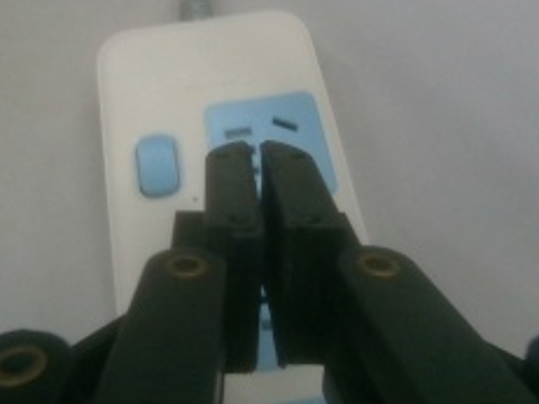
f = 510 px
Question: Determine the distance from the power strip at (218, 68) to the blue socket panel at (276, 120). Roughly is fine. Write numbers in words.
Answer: one inch

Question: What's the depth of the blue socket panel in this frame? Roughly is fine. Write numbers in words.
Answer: six inches

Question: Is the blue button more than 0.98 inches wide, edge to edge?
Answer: no

